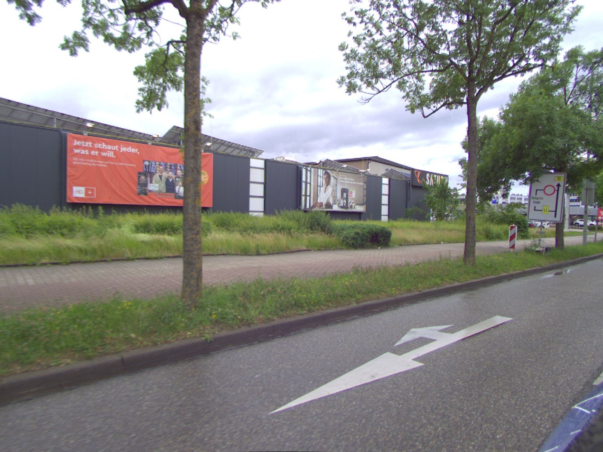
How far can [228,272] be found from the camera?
8.98 meters

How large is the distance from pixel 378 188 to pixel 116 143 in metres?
23.9

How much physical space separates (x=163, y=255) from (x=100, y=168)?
10624 millimetres

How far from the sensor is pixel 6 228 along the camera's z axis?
10763mm

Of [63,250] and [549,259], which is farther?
[549,259]

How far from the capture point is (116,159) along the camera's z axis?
19.0m

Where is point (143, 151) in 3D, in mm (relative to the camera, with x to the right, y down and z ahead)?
(-8606, -3898, 19894)

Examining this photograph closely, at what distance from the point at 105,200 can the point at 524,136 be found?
1981 centimetres

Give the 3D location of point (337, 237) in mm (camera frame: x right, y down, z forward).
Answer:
(1544, 484, 16437)

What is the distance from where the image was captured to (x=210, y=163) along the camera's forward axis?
22.9 meters

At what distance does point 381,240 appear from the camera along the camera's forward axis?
1780cm

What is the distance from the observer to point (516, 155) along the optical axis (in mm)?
16500

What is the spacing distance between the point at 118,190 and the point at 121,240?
9812 mm

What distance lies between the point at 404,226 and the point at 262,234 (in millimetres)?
14325

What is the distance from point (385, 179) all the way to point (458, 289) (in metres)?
29.1

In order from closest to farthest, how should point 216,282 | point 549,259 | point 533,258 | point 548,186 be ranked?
point 216,282 → point 533,258 → point 549,259 → point 548,186

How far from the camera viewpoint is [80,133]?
18.2m

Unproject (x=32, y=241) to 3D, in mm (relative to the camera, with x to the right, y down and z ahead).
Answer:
(-6941, 386, 9373)

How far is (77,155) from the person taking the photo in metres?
17.8

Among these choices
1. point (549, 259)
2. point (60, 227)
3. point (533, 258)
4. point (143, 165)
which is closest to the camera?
point (60, 227)

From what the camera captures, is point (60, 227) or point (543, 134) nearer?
point (60, 227)

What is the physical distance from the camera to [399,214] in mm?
38387

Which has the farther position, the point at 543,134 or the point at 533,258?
the point at 543,134
